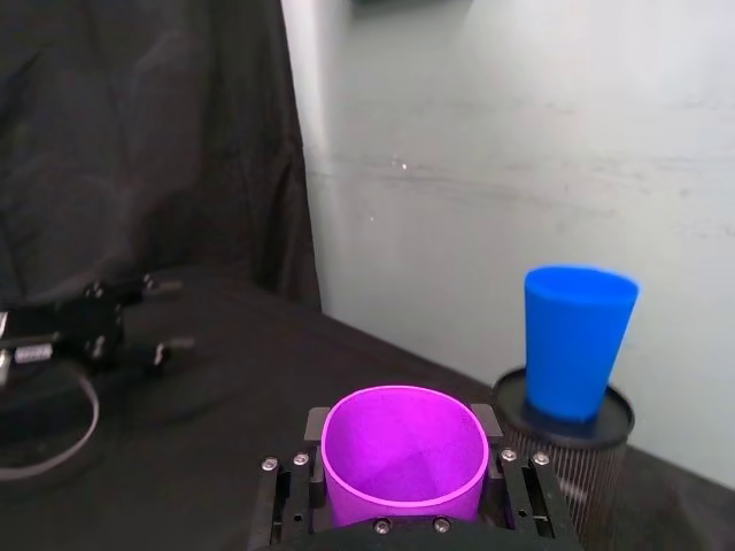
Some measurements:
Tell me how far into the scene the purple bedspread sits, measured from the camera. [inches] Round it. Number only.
no purple bedspread in view
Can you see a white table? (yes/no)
no
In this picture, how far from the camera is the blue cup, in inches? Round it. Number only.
10
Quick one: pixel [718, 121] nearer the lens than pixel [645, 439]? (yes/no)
yes
